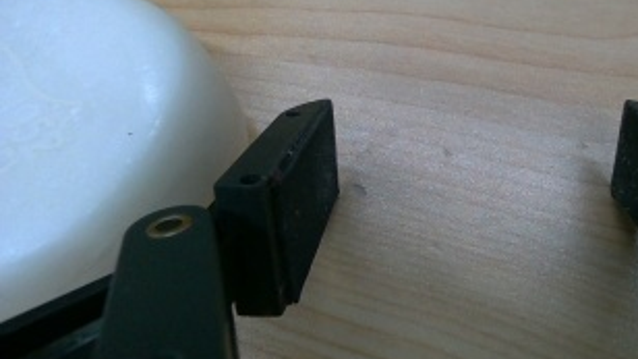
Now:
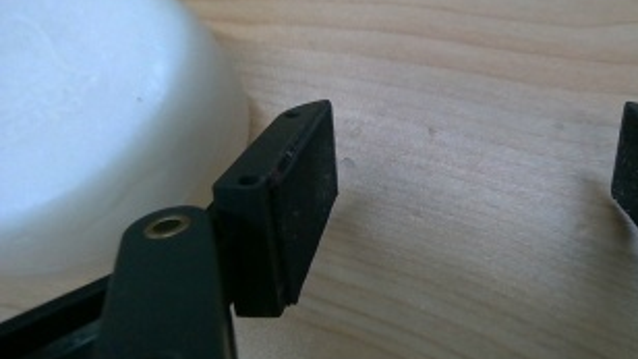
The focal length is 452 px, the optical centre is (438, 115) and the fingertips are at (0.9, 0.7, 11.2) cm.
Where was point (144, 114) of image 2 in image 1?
[136, 152]
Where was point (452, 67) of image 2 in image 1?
[465, 82]
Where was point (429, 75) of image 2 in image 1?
[441, 91]
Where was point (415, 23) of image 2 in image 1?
[423, 35]
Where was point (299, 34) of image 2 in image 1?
[298, 46]
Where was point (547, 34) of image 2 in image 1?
[564, 46]
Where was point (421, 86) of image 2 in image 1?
[433, 103]
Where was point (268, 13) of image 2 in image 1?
[263, 23]
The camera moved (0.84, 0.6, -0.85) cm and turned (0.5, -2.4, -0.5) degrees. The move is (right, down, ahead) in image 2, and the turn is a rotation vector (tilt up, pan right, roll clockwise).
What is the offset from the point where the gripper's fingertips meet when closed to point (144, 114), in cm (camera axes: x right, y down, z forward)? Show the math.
Match in image 1: (136, 152)
Lens distortion: small
With the camera's turn undone = (136, 152) rotated by (-0.5, 2.4, 0.5) degrees = (162, 152)
Disparity in y = 152 - 114 = 38 px
Pixels from centre = 152 - 115 = 37 px
Depth = (focal length × move down - pixels from centre × move ahead) / disparity = (452 × 0.6 - 37 × (-0.85)) / 38 = (271.2 - (-31.45)) / 38 = 302.65 / 38 = 8.0 cm
Right of the camera = (x - centre x) × depth / focal length = (144 - 438) × 8.0 / 452 = -5.2 cm
Down from the camera = (y - centre y) × depth / focal length = (114 - 115) × 8.0 / 452 = 0.0 cm
Offset = (right, down, depth) - fingertips = (-5.2, 0.0, 8.0) - (0.9, 0.7, 11.2) = (-6.1, -0.7, -3.2) cm
Between the fingers? no
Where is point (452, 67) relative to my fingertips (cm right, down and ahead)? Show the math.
Match in image 1: (465, 82)
Lens distortion: small
With the camera's turn undone = (465, 82) rotated by (-0.5, 2.4, 0.5) degrees = (484, 86)
Disparity in x = 484 - 452 = 32 px
Pixels from centre = 484 - 438 = 46 px
Depth = (focal length × move right - pixels from centre × move ahead) / disparity = (452 × 0.84 - 46 × (-0.85)) / 32 = (379.68 - (-39.1)) / 32 = 418.78 / 32 = 13.1 cm
Right of the camera = (x - centre x) × depth / focal length = (452 - 438) × 13.1 / 452 = 0.4 cm
Down from the camera = (y - centre y) × depth / focal length = (67 - 115) × 13.1 / 452 = -1.4 cm
Offset = (right, down, depth) - fingertips = (0.4, -1.4, 13.1) - (0.9, 0.7, 11.2) = (-0.5, -2.1, 1.9) cm
Between the fingers? no
